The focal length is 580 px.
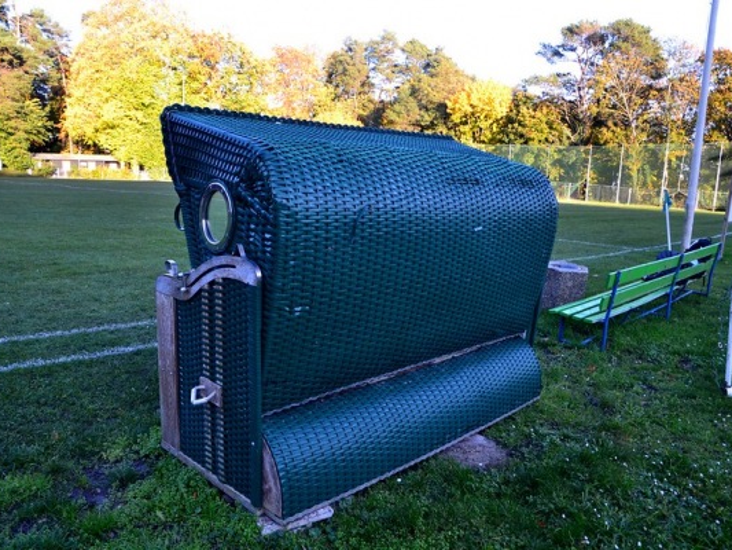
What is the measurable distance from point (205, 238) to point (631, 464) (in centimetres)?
256

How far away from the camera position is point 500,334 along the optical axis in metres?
3.93

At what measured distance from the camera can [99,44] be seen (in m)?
46.6

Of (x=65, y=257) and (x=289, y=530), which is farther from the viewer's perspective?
(x=65, y=257)

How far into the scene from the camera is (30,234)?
11069 mm

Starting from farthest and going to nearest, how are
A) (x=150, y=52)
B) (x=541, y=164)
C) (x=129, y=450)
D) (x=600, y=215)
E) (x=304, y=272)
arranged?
(x=150, y=52)
(x=541, y=164)
(x=600, y=215)
(x=129, y=450)
(x=304, y=272)

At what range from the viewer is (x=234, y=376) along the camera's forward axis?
8.15 feet

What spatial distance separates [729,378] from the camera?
168 inches

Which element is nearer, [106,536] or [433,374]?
[106,536]

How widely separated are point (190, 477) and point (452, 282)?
5.49 ft

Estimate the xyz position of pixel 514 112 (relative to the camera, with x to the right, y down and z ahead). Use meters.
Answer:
(11.83, -12.99, 46.78)

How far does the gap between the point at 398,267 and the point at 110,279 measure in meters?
5.80

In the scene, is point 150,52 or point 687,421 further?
point 150,52

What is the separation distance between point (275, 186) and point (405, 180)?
0.78m

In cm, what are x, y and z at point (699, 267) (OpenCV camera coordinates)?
(400, -9, 709)

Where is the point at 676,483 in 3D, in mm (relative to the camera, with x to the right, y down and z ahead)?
(1599, 1073, 3043)

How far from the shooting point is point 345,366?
2.76 m

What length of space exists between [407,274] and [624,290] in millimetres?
3240

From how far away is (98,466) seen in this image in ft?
9.61

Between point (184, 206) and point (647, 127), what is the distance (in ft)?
150

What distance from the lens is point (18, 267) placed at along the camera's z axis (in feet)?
25.8

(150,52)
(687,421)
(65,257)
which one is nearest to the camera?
(687,421)

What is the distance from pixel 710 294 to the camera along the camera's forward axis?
7.95 m
